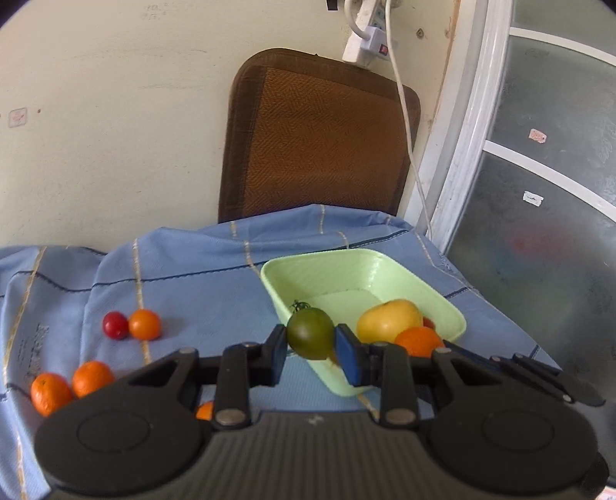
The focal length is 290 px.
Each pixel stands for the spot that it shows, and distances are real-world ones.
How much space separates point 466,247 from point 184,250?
52.2 centimetres

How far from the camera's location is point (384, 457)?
44 millimetres

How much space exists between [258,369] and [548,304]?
1.742 feet

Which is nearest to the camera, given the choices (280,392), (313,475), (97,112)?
(313,475)

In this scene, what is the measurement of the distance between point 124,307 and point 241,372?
244 mm

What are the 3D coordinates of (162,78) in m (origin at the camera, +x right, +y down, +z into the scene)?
(-0.191, -0.234, 0.266)

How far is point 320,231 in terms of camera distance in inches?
19.05

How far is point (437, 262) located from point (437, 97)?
0.36 metres

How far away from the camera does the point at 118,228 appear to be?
1.119 feet

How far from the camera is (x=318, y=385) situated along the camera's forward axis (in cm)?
22.9

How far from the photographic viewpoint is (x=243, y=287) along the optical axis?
33.2 centimetres

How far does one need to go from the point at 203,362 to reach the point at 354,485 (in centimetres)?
7.4

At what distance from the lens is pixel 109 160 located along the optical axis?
287 mm

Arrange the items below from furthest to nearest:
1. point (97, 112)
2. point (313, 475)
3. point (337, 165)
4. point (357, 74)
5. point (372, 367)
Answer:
point (337, 165)
point (357, 74)
point (97, 112)
point (372, 367)
point (313, 475)

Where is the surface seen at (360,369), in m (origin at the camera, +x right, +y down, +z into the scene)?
(0.018, 0.041, 0.107)

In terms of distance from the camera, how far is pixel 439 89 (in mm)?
487

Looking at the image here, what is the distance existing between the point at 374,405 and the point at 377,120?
43.0 cm

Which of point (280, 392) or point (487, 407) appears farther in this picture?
point (280, 392)

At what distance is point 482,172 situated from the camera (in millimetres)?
474

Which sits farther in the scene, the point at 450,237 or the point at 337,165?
the point at 450,237

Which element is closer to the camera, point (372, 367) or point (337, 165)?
point (372, 367)

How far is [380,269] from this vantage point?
0.35 metres

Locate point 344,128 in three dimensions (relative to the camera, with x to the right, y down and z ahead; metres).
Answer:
(0.047, -0.217, 0.419)
